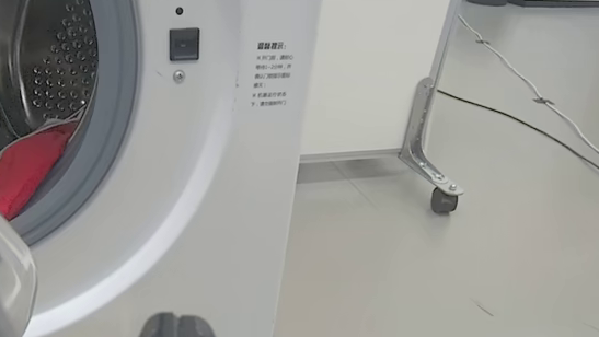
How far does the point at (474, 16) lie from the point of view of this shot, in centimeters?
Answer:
308.9cm
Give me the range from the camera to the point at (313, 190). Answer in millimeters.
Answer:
1212mm
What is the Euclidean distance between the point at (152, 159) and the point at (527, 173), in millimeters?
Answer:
1206mm
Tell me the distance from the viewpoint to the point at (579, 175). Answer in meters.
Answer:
1.448m
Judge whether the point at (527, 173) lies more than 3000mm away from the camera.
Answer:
no
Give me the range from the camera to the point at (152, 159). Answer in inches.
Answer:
15.7in
